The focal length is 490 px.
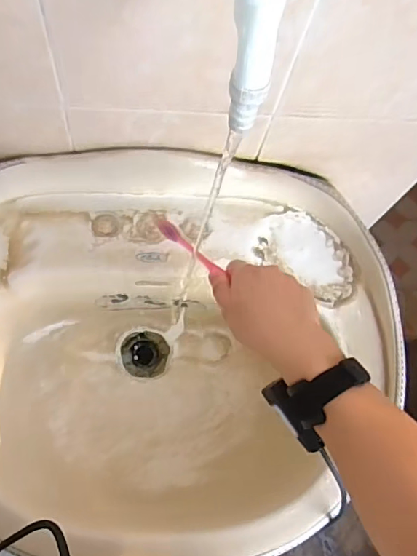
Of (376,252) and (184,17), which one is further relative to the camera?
(376,252)

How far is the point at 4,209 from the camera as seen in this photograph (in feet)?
1.86

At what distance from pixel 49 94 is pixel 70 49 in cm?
6.1

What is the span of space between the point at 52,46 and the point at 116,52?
2.05 inches

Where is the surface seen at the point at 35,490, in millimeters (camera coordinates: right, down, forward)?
(-202, 248, 514)

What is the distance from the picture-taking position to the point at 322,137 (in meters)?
0.56

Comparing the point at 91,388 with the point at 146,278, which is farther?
the point at 91,388

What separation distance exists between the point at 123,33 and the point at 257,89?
182 mm

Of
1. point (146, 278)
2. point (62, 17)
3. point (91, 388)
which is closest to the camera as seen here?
point (62, 17)

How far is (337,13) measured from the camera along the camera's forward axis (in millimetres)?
413

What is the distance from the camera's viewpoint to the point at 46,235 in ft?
1.82

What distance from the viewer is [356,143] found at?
1.861ft

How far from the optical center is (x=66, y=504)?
1.686 ft

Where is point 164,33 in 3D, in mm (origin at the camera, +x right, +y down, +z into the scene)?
(-38, -183, 423)

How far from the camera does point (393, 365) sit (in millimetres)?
544

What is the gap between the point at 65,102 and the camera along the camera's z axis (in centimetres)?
49.0

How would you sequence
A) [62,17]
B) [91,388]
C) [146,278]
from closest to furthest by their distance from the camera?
1. [62,17]
2. [146,278]
3. [91,388]

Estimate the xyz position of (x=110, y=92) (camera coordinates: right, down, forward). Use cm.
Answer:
(-9.2, -16.1, 47.6)

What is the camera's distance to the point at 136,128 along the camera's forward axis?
1.718 feet

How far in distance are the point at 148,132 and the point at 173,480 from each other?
39.5cm

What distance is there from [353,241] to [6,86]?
38.9cm

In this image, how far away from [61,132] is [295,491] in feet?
1.47

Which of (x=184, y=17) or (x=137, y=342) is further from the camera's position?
(x=137, y=342)
